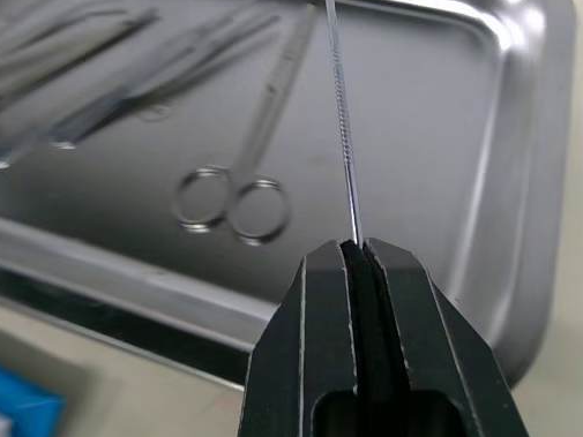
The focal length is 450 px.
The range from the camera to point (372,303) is 0.072 m.
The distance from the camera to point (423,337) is 0.061 m.
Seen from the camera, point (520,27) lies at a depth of 0.206 m.
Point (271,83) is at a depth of 0.209 m.
